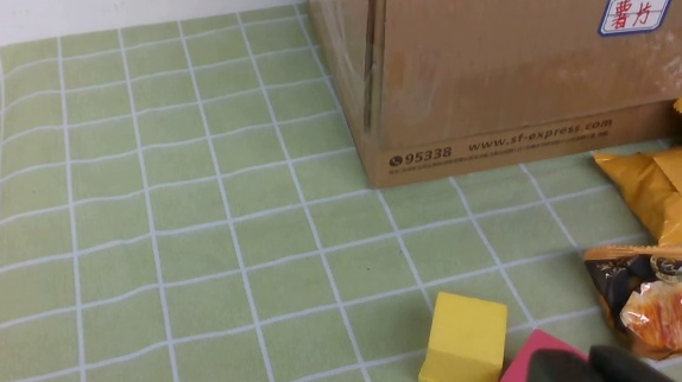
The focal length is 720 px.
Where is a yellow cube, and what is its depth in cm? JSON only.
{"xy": [466, 339], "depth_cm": 36.6}
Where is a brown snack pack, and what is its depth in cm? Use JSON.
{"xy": [638, 280], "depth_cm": 39.9}
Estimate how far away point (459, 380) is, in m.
0.38
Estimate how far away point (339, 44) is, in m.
0.48
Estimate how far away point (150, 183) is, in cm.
50.2
